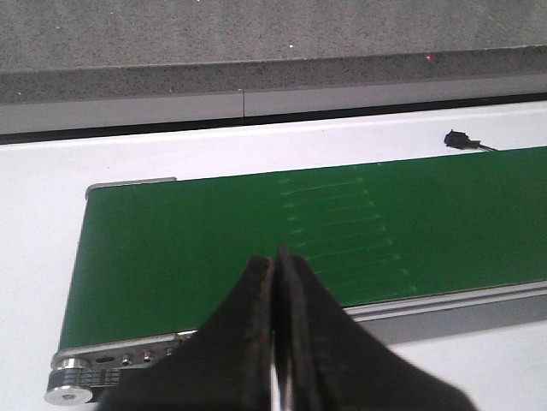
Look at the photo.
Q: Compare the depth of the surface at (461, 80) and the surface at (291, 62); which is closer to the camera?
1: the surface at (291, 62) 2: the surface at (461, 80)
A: 1
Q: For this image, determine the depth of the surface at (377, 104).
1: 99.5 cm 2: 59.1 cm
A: 2
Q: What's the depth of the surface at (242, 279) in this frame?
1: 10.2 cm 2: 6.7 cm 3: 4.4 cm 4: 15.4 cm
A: 1
